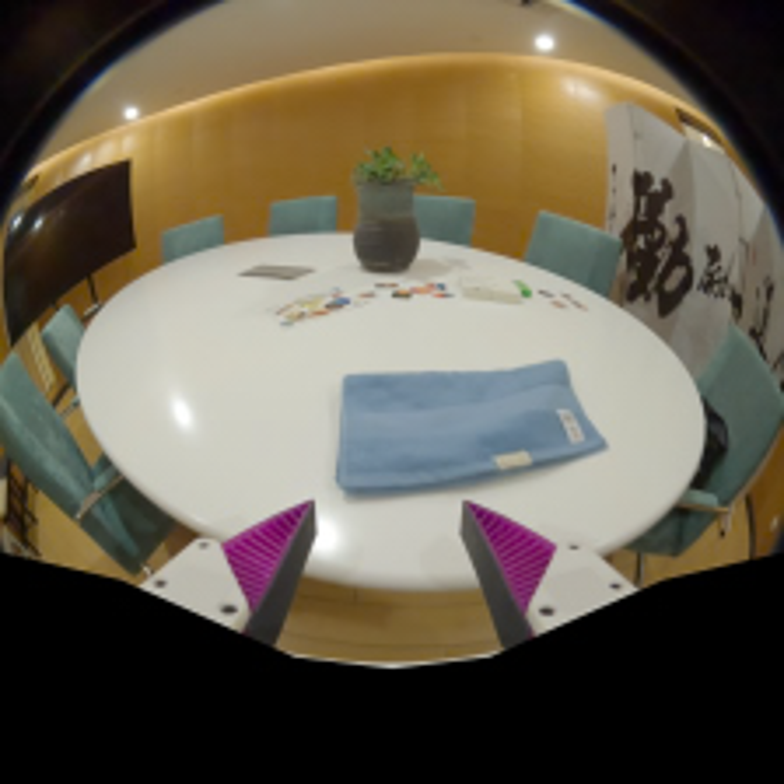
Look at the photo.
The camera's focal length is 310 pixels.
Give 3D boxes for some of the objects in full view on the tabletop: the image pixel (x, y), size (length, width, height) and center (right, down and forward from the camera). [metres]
1. blue folded towel: [435, 428]; [0.329, 0.168, 0.032]; [0.106, 0.034, 0.355] m

